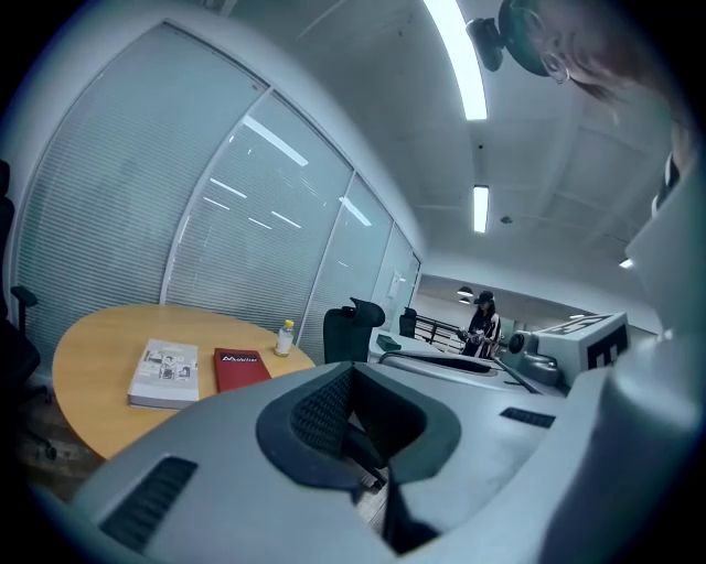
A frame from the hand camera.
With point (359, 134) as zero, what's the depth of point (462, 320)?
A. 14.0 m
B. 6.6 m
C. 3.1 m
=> C
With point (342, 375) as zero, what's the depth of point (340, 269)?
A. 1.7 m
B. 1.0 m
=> A
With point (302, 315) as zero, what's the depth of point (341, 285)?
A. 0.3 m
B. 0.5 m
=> A
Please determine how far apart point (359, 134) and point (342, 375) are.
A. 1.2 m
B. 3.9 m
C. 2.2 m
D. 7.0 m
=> C
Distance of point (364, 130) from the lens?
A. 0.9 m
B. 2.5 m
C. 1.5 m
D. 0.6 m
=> C
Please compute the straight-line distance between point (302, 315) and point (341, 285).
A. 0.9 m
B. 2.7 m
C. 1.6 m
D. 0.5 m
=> D
